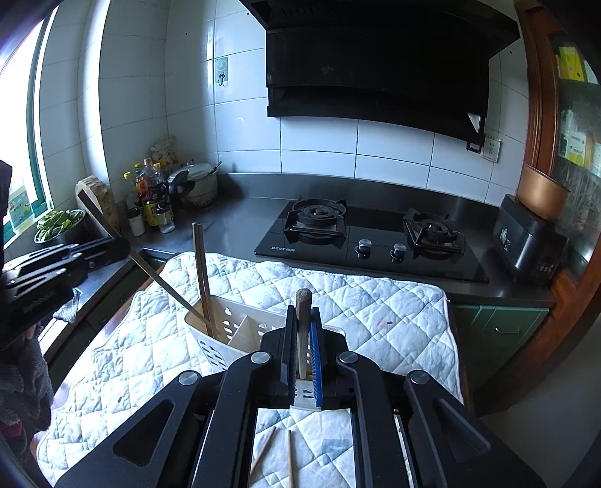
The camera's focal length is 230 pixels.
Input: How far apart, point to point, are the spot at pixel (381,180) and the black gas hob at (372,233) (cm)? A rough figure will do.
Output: 30
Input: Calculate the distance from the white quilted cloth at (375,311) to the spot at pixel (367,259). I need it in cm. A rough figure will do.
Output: 22
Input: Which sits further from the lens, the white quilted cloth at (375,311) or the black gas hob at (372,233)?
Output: black gas hob
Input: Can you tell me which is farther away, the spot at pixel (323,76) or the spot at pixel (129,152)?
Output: spot at pixel (129,152)
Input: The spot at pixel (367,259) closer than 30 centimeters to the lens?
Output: No.
